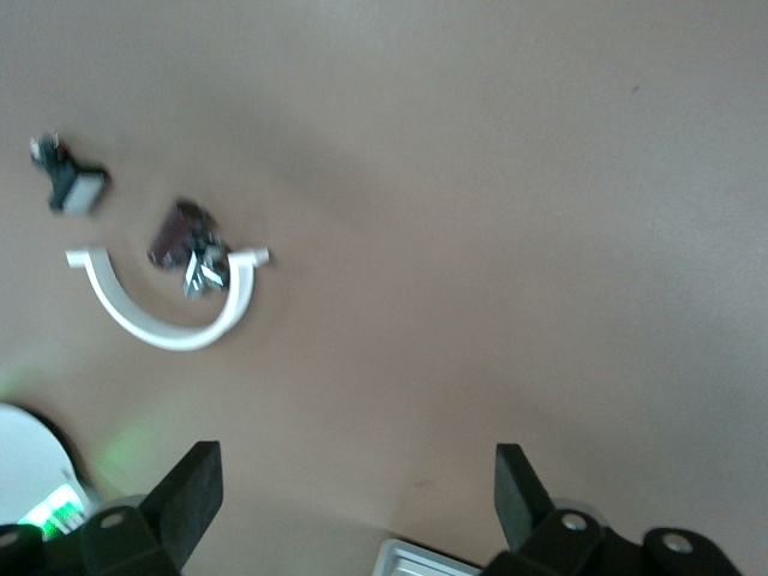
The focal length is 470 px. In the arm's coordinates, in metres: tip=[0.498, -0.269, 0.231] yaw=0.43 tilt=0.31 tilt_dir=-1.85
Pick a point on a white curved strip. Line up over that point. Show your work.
White curved strip: pixel (169, 336)
Spot straight below the gripper: (433, 279)
Gap right in the picture: about -0.248 m
Gap up in the picture: about -0.065 m
Picture right, in the arm's axes = (cos(yaw), sin(yaw)) = (cos(0.43), sin(0.43)) = (0.909, 0.417)
Picture up, in the arm's axes = (-sin(yaw), cos(yaw)) = (-0.417, 0.909)
Move = gap right * picture right + gap up * picture up = -0.248 * (0.909, 0.417) + (-0.065) * (-0.417, 0.909) = (-0.198, -0.163) m
New position = tip + move = (0.498, -0.269) + (-0.198, -0.163) = (0.300, -0.432) m
Length of the move = sqrt((-0.198)^2 + (-0.163)^2) = 0.256 m
Already lined up (within 0.02 m)? 0.256 >= 0.02, so no
